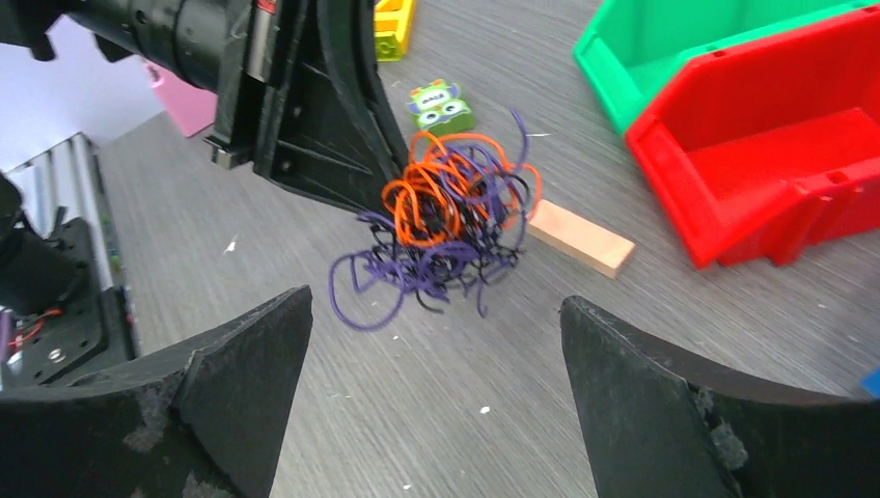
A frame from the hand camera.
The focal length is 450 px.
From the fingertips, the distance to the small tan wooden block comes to 18.5 centimeters.
